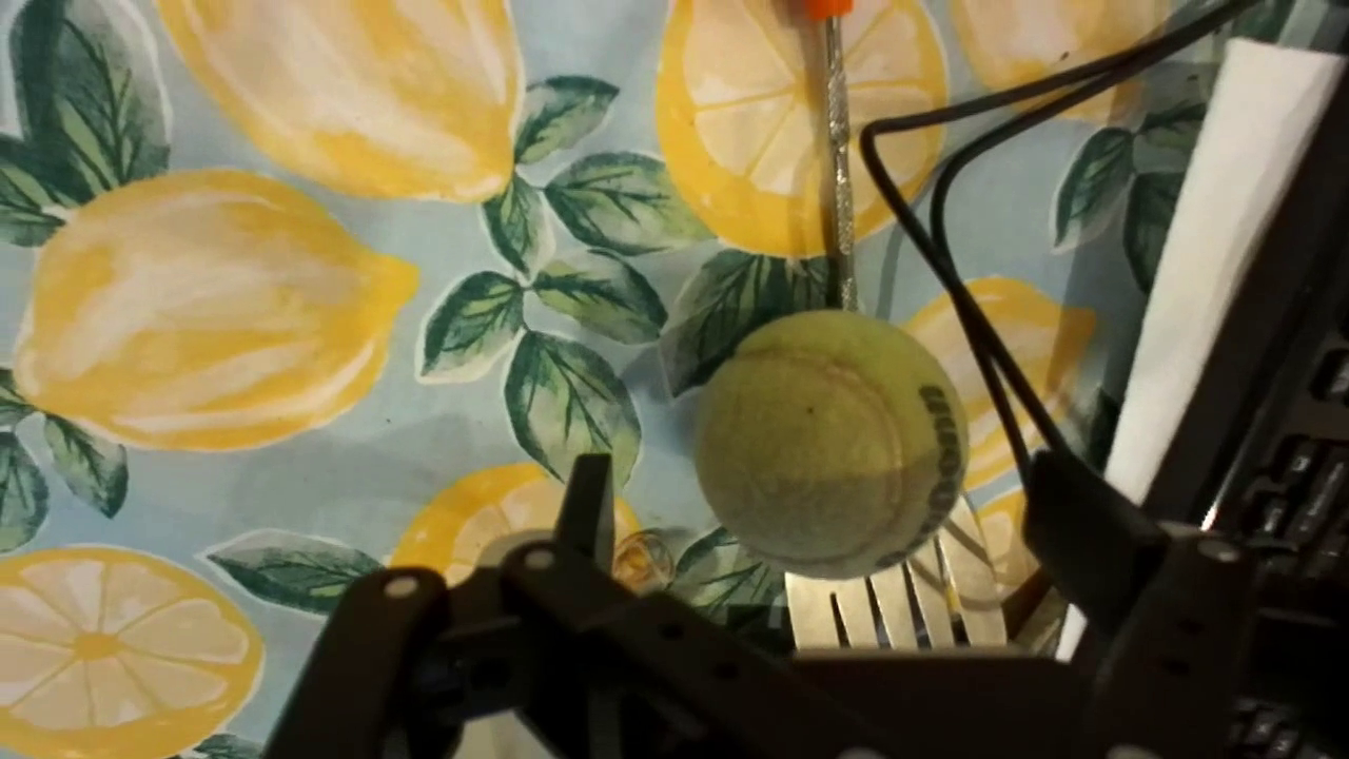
Question: Does the yellow-green tennis ball fit in 130 mm of space side to side?
(a) Yes (b) No
Answer: (a)

Question: Which is closer to the camera if you compare the yellow-green tennis ball and the keyboard?
(a) the keyboard (b) the yellow-green tennis ball
Answer: (b)

